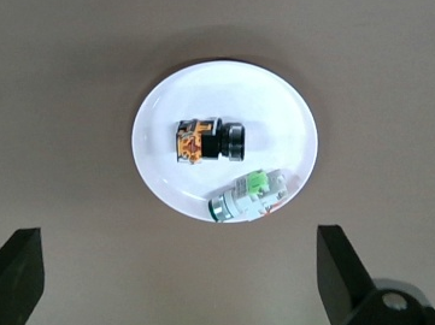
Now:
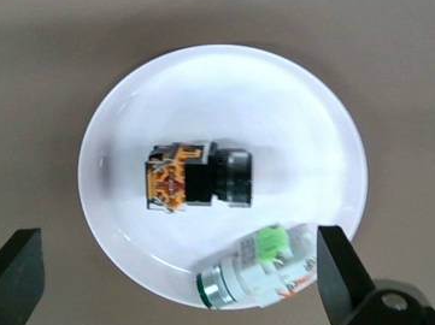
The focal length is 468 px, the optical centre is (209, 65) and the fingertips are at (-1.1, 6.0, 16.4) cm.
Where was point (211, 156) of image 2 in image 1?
[218, 130]
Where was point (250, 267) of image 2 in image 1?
[242, 197]
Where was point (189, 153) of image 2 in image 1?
[204, 126]
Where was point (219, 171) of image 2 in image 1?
[223, 139]
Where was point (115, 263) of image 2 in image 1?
[156, 195]
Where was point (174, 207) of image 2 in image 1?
[194, 161]
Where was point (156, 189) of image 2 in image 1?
[183, 150]
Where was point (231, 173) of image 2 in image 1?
[231, 140]
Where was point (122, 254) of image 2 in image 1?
[161, 190]
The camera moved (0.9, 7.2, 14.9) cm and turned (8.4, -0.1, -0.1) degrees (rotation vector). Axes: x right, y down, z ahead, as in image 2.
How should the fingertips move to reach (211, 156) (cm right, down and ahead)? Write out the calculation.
In image 1: (218, 130)
Lens distortion: small
Without the rotation = (218, 130) rotated by (-8.4, 0.1, 0.1) degrees = (219, 202)
Parallax in y = 202 − 156 = 46 px
Pixels from centre = 202 − 65 = 137 px
Depth = (focal length × move down − pixels from centre × move ahead) / parallax = (468 × 7.2 − 137 × 14.9) / 46 = (3369.6 − 2041.3) / 46 = 1328.3 / 46 = 28.9 cm
Right of the camera = (x − centre x) × depth / focal length = (211 − 209) × 28.9 / 468 = 0.1 cm
Down from the camera = (y − centre y) × depth / focal length = (156 − 65) × 28.9 / 468 = 5.6 cm
From the fingertips = (right, down, depth) − fingertips = (0.1, 5.6, 28.9) − (-1.1, 6.0, 16.4) = (1.2, -0.4, 12.5) cm
Between the fingers? no
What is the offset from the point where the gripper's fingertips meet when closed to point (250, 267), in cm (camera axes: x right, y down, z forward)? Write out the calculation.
In image 1: (242, 197)
Lens distortion: small
Without the rotation = (242, 197) rotated by (-8.4, 0.1, 0.1) degrees = (244, 275)
Parallax in y = 275 − 267 = 8 px, too small to triangulate
Depth by eye ≈ 29.8 cm
Right of the camera = (x − centre x) × depth / focal length = (250 − 209) × 29.8 / 468 = 2.6 cm
Down from the camera = (y − centre y) × depth / focal length = (267 − 65) × 29.8 / 468 = 12.9 cm
From the fingertips = (right, down, depth) − fingertips = (2.6, 12.9, 29.8) − (-1.1, 6.0, 16.4) = (3.7, 6.9, 13.4) cm
Between the fingers? no
